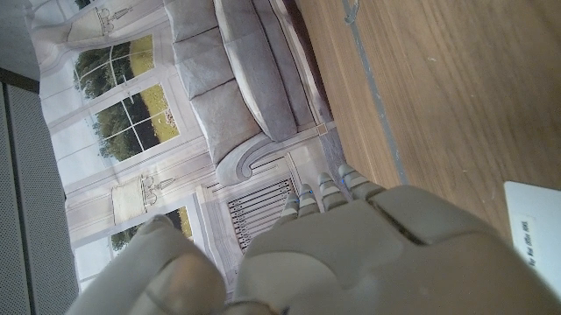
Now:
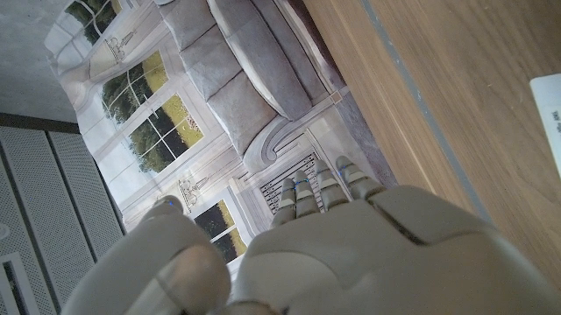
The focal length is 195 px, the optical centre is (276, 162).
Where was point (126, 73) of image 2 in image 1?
[110, 48]
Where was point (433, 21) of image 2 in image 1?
[422, 88]
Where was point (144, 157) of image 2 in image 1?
[107, 140]
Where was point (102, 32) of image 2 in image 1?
[93, 0]
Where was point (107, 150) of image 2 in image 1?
[66, 123]
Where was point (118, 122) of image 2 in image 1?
[87, 96]
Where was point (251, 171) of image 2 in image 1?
[222, 182]
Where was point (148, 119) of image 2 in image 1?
[122, 102]
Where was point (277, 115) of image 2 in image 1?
[260, 132]
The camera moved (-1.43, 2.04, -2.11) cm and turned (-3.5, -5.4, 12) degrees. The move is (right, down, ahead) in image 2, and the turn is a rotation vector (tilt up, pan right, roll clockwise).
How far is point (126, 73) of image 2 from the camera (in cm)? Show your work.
Same point in image 1: (110, 48)
Lens distortion: small, but non-square pixels can throw off triangulation
Depth by eye ~ 66.8 cm
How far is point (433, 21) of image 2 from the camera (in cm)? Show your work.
Same point in image 1: (422, 88)
Lens distortion: small, but non-square pixels can throw off triangulation
Depth by eye ~ 18.3 cm
